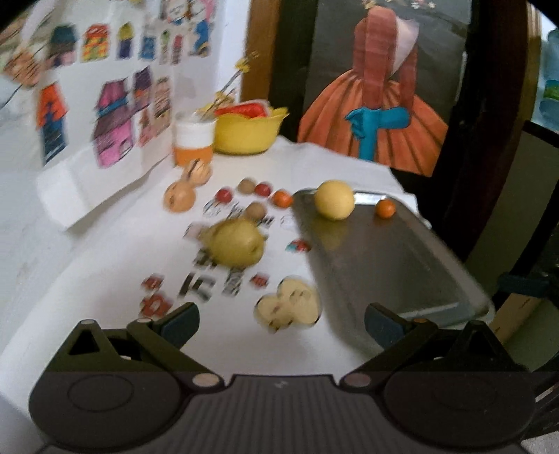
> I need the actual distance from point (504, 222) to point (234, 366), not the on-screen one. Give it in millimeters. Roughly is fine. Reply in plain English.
From point (504, 222) to point (234, 366) it is 919 millimetres.
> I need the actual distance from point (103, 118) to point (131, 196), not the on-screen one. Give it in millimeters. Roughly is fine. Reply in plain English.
From point (103, 118) to point (131, 196) it is 138 millimetres.
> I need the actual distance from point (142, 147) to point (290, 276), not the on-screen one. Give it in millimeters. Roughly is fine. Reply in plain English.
From point (142, 147) to point (290, 276) it is 288 millimetres.
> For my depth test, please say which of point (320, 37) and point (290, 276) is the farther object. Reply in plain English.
As for point (320, 37) and point (290, 276), the farther away is point (320, 37).
